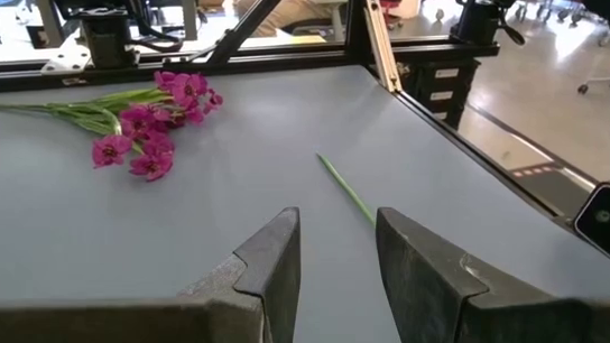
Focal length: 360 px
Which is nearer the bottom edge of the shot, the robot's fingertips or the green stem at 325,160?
the robot's fingertips

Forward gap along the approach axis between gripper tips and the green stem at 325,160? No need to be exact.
9 inches

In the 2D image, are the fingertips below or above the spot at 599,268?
above

